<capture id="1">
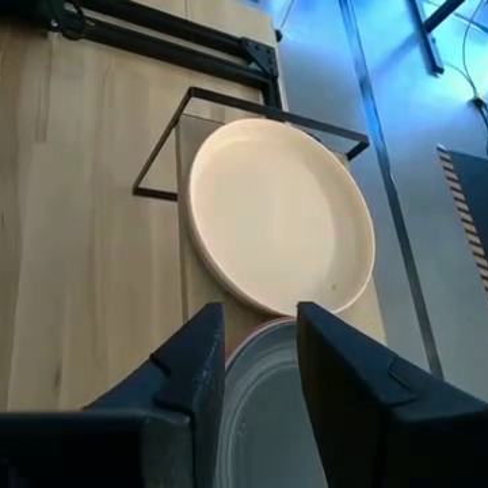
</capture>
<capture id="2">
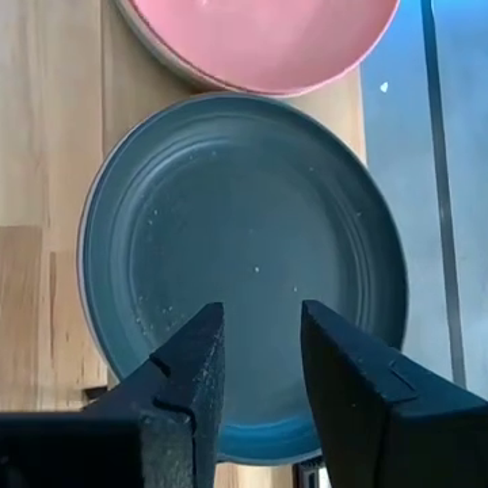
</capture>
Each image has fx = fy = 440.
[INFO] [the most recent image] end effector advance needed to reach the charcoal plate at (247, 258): 136 millimeters
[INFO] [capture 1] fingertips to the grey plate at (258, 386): 200 millimeters
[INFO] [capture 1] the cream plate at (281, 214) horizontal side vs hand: right
